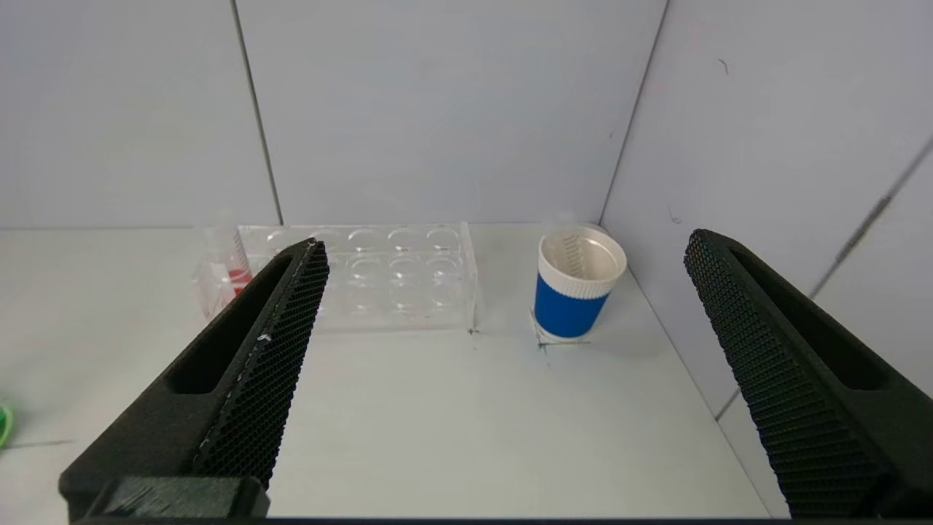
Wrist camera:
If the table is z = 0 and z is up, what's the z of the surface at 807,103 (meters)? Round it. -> 0.24 m
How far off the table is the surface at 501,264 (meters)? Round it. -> 0.00 m
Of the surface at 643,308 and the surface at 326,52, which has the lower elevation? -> The surface at 643,308
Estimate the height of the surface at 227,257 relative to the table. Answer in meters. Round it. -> 0.08 m
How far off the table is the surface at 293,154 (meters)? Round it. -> 0.08 m
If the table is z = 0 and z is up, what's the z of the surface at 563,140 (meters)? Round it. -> 0.10 m
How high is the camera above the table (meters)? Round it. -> 0.34 m
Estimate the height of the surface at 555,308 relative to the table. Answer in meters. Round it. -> 0.04 m
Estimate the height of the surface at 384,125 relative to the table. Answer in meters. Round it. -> 0.12 m
